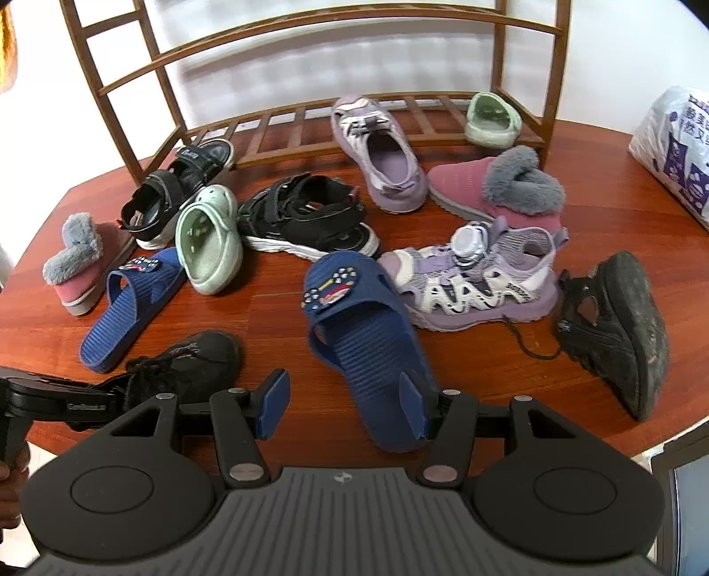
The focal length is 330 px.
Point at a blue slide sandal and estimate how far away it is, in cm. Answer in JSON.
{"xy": [363, 337], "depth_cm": 26.5}
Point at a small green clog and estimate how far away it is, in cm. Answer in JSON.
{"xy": [492, 119], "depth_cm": 39.4}
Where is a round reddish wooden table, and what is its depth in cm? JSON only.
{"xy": [598, 212], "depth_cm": 38.8}
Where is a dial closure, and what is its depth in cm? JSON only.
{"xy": [469, 243], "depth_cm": 25.8}
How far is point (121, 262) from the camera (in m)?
0.421
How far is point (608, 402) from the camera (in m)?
0.234
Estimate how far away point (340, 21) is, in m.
0.465
